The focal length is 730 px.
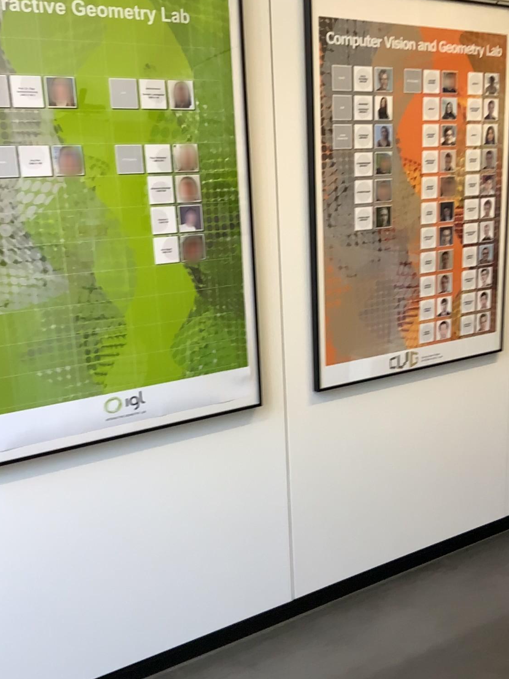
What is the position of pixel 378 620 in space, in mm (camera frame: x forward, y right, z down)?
(2587, 446, 1008)

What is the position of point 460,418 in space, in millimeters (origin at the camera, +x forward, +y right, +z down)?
(2952, 845, 323)

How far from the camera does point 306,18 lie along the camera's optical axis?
2.26m

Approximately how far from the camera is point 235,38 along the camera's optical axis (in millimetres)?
2146

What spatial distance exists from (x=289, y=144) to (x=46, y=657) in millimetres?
1735

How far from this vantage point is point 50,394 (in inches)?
80.1

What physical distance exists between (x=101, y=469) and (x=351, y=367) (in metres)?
0.94

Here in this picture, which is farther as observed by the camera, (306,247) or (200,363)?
(306,247)

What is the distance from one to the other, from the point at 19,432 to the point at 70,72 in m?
0.96

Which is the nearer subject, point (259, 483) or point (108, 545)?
point (108, 545)

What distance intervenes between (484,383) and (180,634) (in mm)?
1548

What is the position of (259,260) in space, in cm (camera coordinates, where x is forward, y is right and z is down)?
(233, 1, -25)

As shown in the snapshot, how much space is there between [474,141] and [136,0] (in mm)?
1354

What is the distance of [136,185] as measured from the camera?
205 centimetres

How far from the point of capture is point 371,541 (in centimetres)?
282

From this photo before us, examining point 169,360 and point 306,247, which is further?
point 306,247

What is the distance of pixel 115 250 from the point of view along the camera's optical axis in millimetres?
2055

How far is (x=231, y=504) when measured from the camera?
8.00ft

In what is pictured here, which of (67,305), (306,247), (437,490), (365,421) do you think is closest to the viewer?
(67,305)

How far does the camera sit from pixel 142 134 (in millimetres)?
2034

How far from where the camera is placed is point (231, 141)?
7.22 feet

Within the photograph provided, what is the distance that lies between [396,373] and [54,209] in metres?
1.39

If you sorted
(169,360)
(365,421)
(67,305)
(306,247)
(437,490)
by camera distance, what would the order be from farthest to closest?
(437,490) → (365,421) → (306,247) → (169,360) → (67,305)
